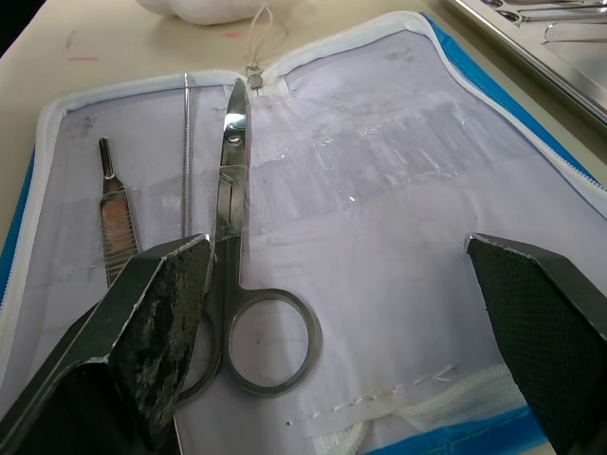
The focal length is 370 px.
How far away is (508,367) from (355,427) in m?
0.035

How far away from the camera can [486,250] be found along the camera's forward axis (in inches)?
3.77

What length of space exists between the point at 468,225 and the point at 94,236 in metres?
0.111

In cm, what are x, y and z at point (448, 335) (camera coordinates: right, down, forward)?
(3.5, 2.7, 8.9)

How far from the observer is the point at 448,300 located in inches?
3.72

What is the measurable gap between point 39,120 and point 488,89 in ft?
0.578

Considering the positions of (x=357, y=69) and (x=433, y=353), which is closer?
(x=433, y=353)

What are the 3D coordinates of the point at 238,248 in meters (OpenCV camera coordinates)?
(-0.018, 0.007, 0.108)

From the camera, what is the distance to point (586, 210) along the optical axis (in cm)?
10.4

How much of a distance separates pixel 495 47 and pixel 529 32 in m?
0.017

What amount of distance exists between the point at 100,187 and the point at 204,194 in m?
0.037

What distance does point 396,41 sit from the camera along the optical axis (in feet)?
0.547

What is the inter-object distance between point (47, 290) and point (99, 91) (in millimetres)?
94

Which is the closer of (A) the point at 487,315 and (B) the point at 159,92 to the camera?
(A) the point at 487,315

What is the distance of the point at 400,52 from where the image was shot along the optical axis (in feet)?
0.532

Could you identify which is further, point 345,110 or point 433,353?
point 345,110

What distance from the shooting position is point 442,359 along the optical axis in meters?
0.086

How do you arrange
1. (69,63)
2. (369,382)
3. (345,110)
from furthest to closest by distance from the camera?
(69,63) > (345,110) > (369,382)

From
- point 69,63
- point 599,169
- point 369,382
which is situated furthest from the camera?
point 69,63

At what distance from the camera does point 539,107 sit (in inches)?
5.37

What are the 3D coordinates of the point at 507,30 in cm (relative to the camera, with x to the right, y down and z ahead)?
(9.4, -8.8, 16.8)

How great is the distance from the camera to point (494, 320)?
3.33 inches

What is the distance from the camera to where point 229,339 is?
9.3 centimetres
